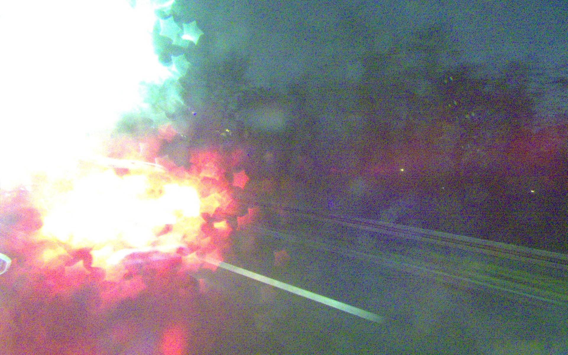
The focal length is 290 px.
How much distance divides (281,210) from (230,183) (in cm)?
1565

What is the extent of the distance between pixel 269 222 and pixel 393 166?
8.21 m

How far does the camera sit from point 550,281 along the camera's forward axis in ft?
22.0

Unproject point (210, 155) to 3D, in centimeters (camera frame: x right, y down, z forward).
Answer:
(-887, -341, 3449)

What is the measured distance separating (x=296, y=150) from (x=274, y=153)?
2.20 m

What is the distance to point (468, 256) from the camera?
852cm

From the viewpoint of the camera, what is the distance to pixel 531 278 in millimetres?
6706

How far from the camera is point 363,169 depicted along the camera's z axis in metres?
15.1

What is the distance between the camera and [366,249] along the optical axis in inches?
302

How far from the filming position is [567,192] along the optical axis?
1204 centimetres

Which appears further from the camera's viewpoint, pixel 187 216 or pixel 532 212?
pixel 532 212

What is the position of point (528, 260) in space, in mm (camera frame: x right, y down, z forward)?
(4978, 1475, 5976)

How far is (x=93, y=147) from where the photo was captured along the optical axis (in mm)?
63256

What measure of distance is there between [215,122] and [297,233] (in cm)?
784

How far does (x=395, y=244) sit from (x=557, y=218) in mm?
9252

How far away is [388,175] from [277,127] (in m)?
11.4

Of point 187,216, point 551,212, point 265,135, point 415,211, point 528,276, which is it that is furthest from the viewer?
point 265,135

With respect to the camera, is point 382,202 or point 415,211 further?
point 382,202

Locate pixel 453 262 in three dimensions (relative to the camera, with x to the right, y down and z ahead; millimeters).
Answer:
(4264, 1889, 7398)

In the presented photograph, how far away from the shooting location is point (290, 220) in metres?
11.1

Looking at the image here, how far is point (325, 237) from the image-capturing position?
8361mm

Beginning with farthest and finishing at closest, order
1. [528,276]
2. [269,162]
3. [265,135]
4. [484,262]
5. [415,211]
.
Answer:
[269,162]
[265,135]
[415,211]
[484,262]
[528,276]

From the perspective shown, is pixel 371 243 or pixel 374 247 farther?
pixel 371 243
